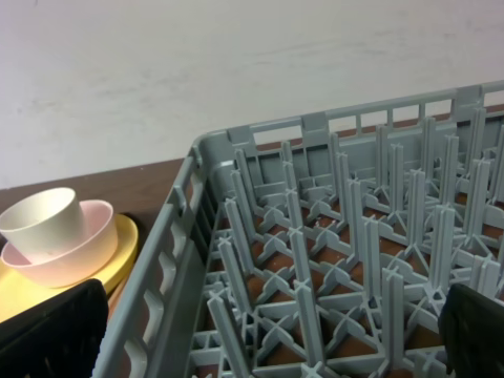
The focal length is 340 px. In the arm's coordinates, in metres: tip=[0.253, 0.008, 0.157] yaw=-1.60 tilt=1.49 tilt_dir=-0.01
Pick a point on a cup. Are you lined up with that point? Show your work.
Cup: at (41, 224)
Going straight down, the gripper lands: below the picture
Offset right in the picture ~ -0.236 m
Offset up in the picture ~ 0.191 m
Picture right, in the arm's axes = (cos(yaw), sin(yaw)) = (cos(-1.60), sin(-1.60)) = (-0.029, -1.000)
Picture up, in the arm's axes = (-sin(yaw), cos(yaw)) = (1.000, -0.029)
Move = offset right * picture right + offset up * picture up = -0.236 * (-0.029, -1.000) + 0.191 * (1.000, -0.029) = (0.198, 0.230) m
Target = tip + move = (0.253, 0.008) + (0.198, 0.230) = (0.451, 0.238) m
Distance to move = sqrt(0.198**2 + 0.230**2) = 0.303 m
Lined up (within 0.02 m)? 0.303 >= 0.02, so no
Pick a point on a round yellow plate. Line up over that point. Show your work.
Round yellow plate: at (2, 294)
Going straight down, the gripper lands: below the picture
Offset right in the picture ~ -0.335 m
Offset up in the picture ~ 0.196 m
Picture right, in the arm's axes = (cos(yaw), sin(yaw)) = (cos(-1.60), sin(-1.60)) = (-0.029, -1.000)
Picture up, in the arm's axes = (-sin(yaw), cos(yaw)) = (1.000, -0.029)
Move = offset right * picture right + offset up * picture up = -0.335 * (-0.029, -1.000) + 0.196 * (1.000, -0.029) = (0.206, 0.329) m
Target = tip + move = (0.253, 0.008) + (0.206, 0.329) = (0.459, 0.337) m
Distance to move = sqrt(0.206**2 + 0.329**2) = 0.388 m
Lined up before moving (within 0.02 m)? 0.388 >= 0.02, so no
